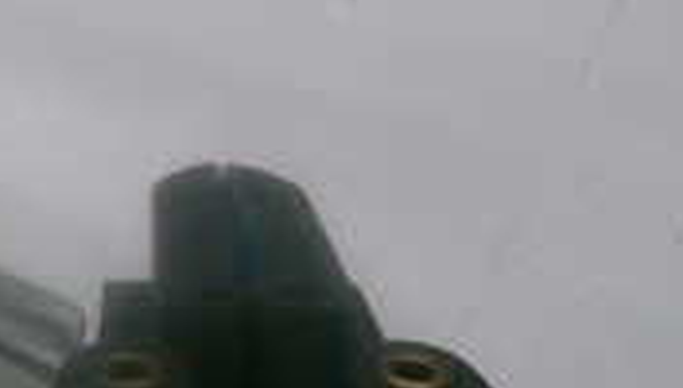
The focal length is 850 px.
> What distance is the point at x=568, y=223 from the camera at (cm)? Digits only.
19.0
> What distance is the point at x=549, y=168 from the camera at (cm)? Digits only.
20.3
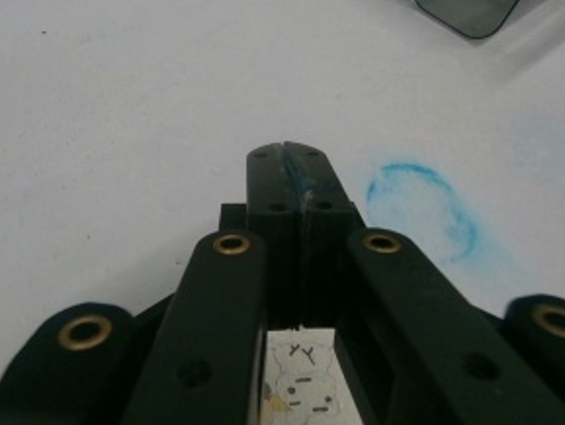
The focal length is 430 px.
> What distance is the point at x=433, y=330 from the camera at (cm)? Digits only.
5.9
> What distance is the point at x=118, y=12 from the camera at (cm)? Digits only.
21.0
